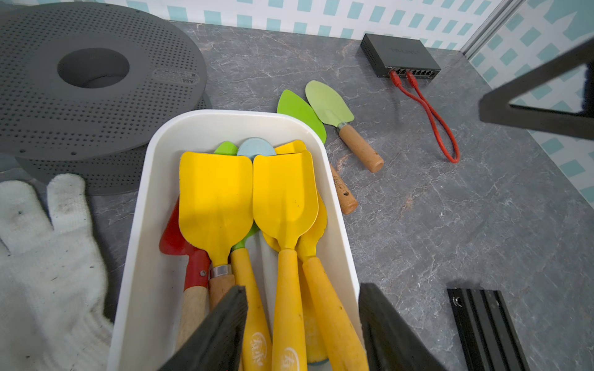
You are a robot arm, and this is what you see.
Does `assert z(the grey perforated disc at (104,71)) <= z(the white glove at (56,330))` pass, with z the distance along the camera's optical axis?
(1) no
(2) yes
1
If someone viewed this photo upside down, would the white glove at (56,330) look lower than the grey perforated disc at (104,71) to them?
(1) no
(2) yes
1
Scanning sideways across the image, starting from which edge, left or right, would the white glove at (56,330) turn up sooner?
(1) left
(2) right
1
